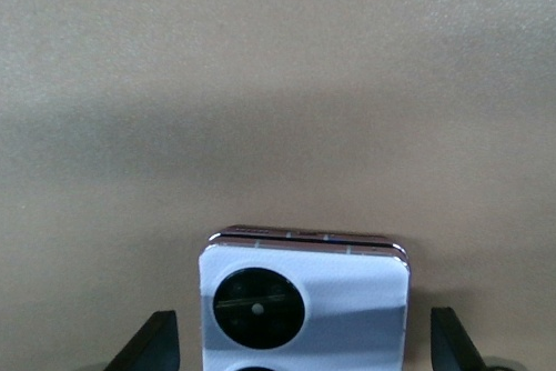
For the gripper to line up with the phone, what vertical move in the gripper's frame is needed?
12 mm up
